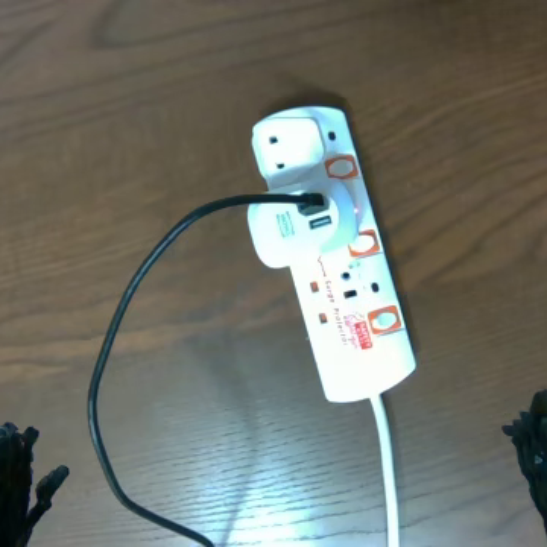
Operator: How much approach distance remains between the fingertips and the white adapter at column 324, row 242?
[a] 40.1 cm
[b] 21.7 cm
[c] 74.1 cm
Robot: b
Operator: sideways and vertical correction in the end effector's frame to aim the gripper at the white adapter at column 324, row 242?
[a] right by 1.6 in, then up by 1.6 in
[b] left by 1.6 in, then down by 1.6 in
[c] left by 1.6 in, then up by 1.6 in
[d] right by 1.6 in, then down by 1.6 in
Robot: d
